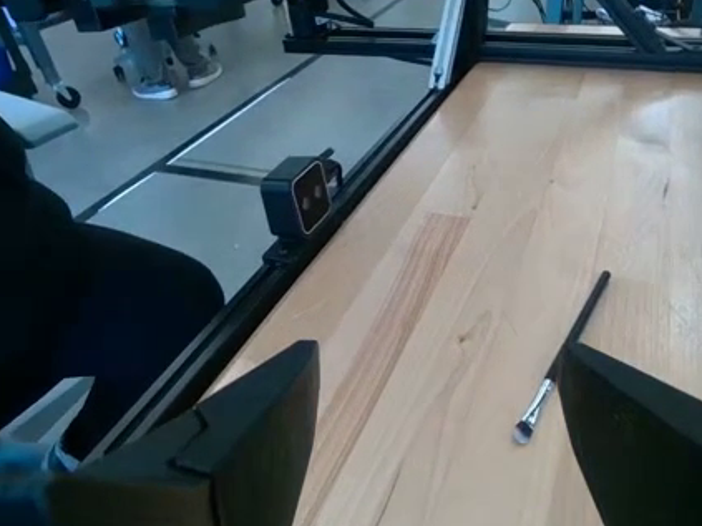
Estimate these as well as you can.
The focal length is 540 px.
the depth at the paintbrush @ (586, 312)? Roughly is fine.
0.31 m
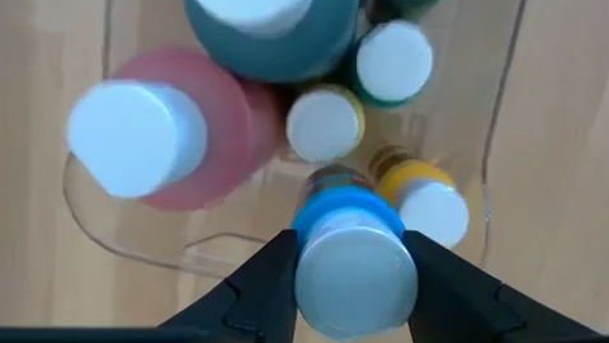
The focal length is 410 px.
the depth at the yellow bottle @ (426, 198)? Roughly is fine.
0.16 m
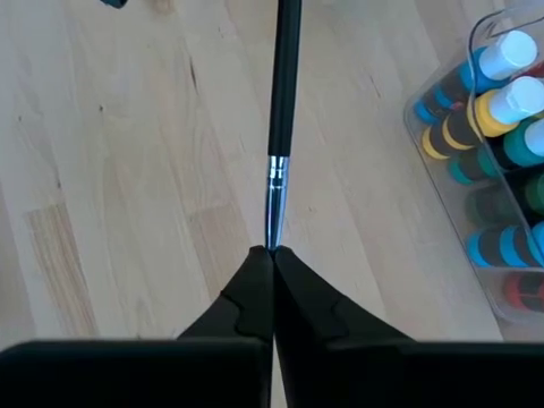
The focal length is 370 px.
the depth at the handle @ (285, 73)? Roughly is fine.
0.10 m
